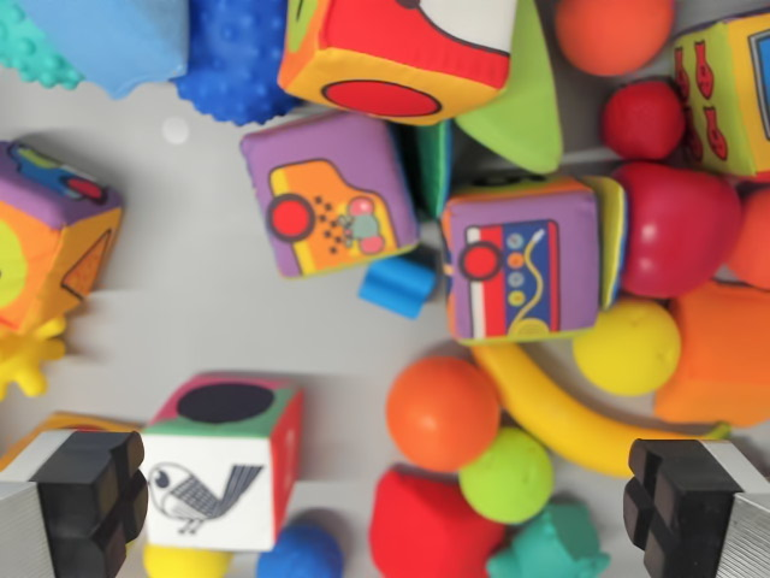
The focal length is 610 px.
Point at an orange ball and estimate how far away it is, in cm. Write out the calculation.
Location: (442, 402)
Edges: (402, 372), (482, 452)
Size in the image = sqrt((482 - 402)^2 + (452 - 372)^2) = 113 px
Physical size: about 6.9 cm
Distance = focal length * physical size / size in the image = 610 * 6.9 / 113 = 37.2 cm
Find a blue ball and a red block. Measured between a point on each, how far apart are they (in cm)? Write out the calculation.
Blue ball: at (306, 553), depth: about 41.8 cm
Red block: at (426, 532), depth: about 40.9 cm
Difference across the image: about 8.3 cm
Depth difference = 41.8 - 40.9 = 0.9 cm
Distance = sqrt(difference across the image^2 + depth difference^2) = sqrt(8.3^2 + 0.9^2) = 8.3 cm
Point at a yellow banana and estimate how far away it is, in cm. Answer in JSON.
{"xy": [584, 436], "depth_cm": 39.7}
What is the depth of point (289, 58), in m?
0.26
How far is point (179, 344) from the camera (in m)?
0.43
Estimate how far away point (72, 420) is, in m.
0.43
